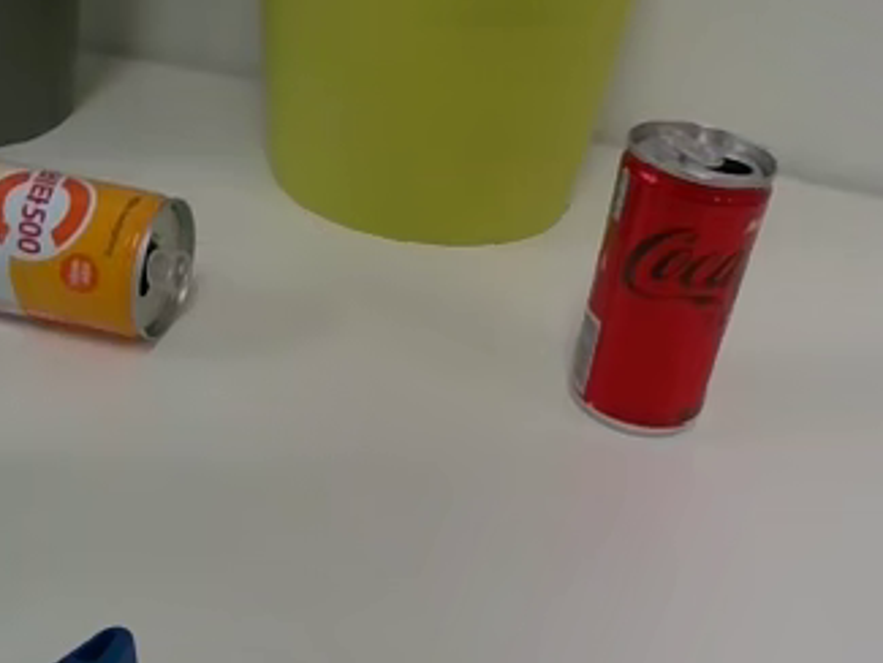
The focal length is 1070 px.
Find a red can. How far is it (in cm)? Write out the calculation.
Pixel: (669, 278)
Edges: (615, 422), (712, 128)
Size in the image = √((712 − 615)² + (422 − 128)²) = 310 px
True size ≈ 11.1 cm
Depth = focal length × true size ÷ size in the image = 1070 × 11.1 ÷ 310 = 38.3 cm
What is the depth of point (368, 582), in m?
0.308
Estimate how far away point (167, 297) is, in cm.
39.5
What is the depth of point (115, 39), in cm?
62.6
